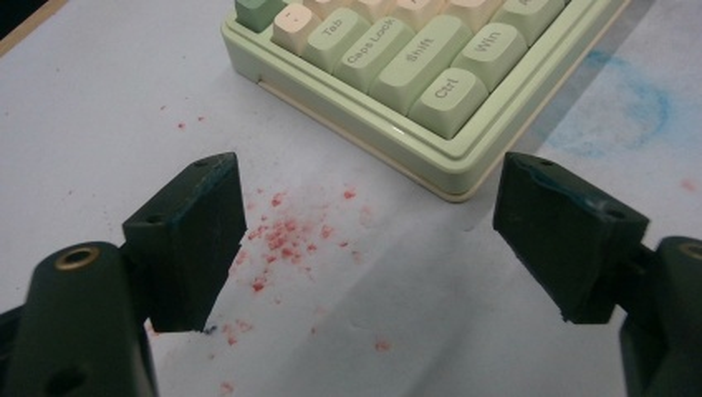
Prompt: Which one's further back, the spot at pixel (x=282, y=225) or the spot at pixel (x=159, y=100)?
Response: The spot at pixel (x=159, y=100)

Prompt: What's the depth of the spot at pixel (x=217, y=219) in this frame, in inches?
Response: Approx. 3.5 inches

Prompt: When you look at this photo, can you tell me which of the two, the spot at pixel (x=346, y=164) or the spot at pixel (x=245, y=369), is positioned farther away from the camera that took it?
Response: The spot at pixel (x=346, y=164)

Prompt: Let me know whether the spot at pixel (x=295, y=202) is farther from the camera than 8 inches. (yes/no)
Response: No

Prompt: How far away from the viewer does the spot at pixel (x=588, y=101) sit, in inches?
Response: Approx. 5.3 inches

